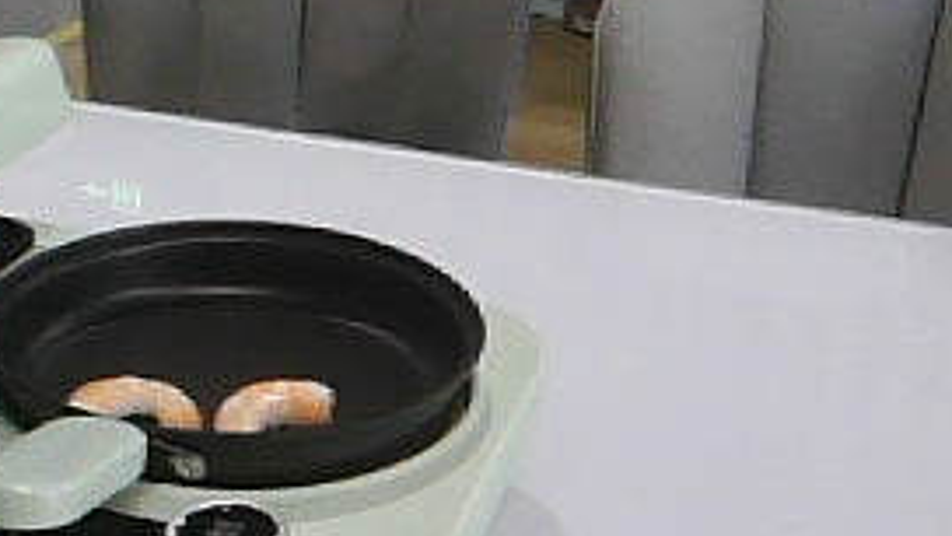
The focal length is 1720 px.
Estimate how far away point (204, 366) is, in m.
0.576
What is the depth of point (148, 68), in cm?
179.4
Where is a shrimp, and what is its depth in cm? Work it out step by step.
Pixel: (281, 401)
Opposite edges: (220, 410), (334, 397)
Size in the image = √((334 − 220)² + (410 − 397)²) = 115 px
Actual size ≈ 3.6 cm
Distance from the camera = focal length × actual size / size in the image = 1720 × 3.6 / 115 = 53.8 cm
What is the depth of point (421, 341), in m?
0.593
